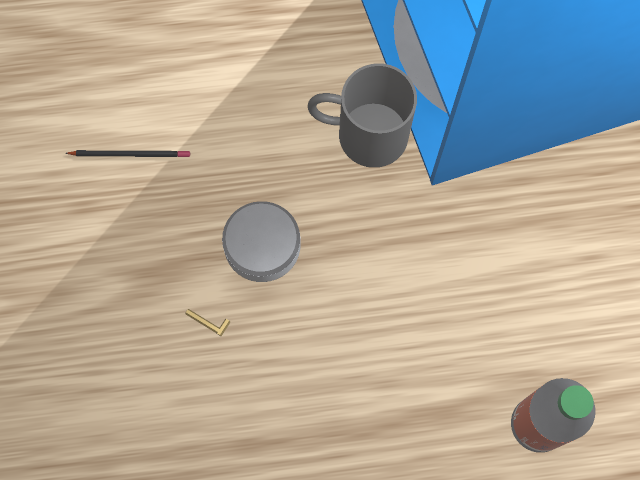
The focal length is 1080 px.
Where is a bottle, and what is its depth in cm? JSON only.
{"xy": [553, 415], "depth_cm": 101.5}
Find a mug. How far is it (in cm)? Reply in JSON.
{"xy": [373, 109], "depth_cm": 125.2}
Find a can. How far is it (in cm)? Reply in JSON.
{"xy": [261, 241], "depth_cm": 117.5}
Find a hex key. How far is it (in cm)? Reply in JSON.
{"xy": [208, 323], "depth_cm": 117.8}
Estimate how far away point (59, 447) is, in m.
1.146
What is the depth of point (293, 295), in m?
1.194
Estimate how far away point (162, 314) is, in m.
1.187
